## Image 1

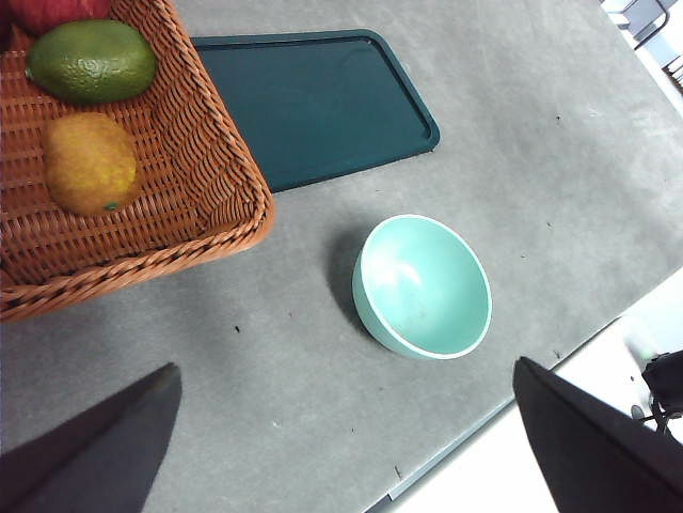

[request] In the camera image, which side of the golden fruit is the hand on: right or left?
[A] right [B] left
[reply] [A]
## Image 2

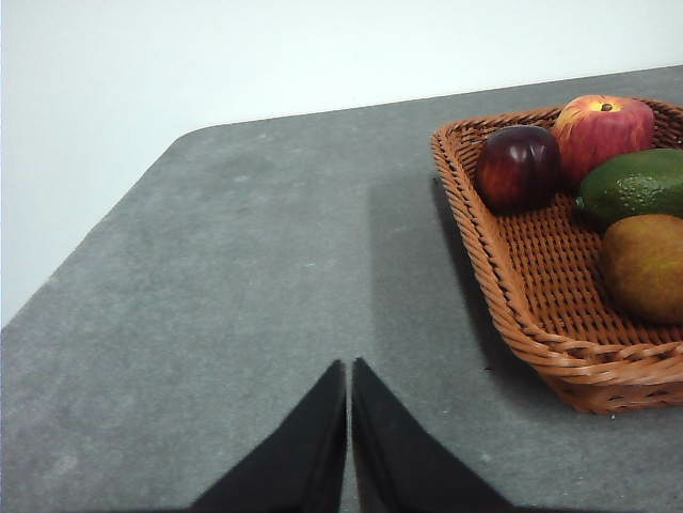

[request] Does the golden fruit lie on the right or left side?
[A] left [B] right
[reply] [B]
